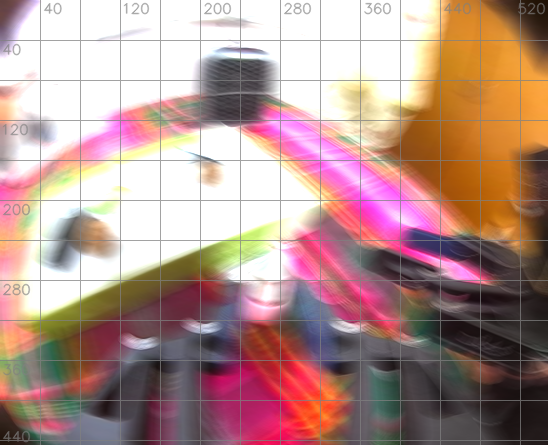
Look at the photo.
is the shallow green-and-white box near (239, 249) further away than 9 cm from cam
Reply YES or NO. YES
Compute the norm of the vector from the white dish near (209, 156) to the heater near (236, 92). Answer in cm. I'd say 12 cm.
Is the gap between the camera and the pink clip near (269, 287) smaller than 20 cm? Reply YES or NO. YES
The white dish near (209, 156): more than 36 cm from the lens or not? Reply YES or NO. NO
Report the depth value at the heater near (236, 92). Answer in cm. Approximately 23 cm.
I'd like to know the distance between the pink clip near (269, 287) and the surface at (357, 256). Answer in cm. My estimate is 9 cm.
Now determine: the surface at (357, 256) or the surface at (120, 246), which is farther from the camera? The surface at (357, 256) is the more distant one.
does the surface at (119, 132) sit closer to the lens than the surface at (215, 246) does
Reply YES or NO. NO
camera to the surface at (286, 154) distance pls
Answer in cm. Around 26 cm.
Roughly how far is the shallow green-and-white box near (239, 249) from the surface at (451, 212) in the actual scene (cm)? I get 104 cm.
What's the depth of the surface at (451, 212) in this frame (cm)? Around 72 cm.
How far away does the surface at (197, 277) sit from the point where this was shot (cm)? Roughly 13 cm.
